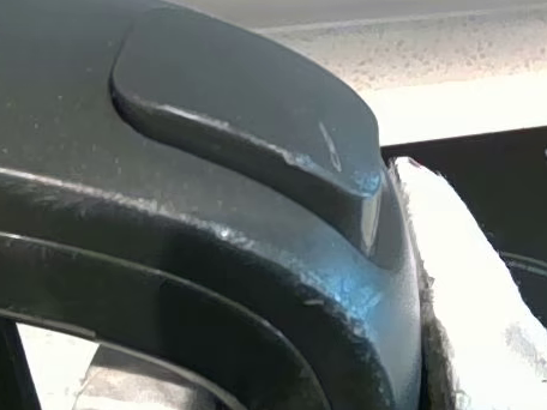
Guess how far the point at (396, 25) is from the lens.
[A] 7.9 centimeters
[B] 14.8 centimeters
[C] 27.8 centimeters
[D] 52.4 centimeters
D

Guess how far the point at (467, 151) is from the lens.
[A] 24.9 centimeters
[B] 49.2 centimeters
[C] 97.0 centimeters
B

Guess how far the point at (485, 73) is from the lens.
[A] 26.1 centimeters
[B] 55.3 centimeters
B

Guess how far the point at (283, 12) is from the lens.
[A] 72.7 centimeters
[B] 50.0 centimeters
B

